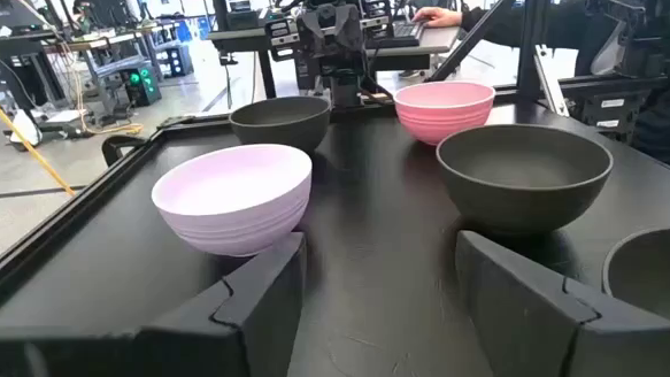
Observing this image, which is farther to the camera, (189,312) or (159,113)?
(159,113)

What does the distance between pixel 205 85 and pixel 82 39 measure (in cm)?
157.4

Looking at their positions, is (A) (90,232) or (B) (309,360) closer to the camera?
(B) (309,360)

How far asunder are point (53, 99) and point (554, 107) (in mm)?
4927

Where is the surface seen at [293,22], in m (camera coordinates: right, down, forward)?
(-0.058, -0.234, 0.523)

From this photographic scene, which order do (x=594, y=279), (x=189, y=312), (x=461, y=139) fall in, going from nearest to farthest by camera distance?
(x=189, y=312) → (x=594, y=279) → (x=461, y=139)

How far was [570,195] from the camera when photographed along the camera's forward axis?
0.28m

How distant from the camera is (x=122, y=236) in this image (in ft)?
1.46

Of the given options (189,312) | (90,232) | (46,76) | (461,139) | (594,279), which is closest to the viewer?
(189,312)

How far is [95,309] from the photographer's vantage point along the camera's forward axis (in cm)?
33.7

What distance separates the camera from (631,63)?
0.73 meters

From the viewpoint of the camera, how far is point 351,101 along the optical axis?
0.73 meters

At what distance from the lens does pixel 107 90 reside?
4.33 m

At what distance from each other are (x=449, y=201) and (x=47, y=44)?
4.62 metres

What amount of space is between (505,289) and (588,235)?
1.111 ft

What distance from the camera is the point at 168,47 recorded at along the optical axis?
504.4 cm

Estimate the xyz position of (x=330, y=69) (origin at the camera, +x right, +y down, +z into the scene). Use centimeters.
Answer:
(-0.8, -22.3, 69.7)

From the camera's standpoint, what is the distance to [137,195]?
535 millimetres

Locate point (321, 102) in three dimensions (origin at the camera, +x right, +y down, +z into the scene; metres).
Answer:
(-0.021, -0.134, 0.584)

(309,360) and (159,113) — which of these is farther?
(159,113)

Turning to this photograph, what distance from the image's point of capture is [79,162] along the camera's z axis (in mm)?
3274

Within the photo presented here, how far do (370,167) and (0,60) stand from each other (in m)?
4.71
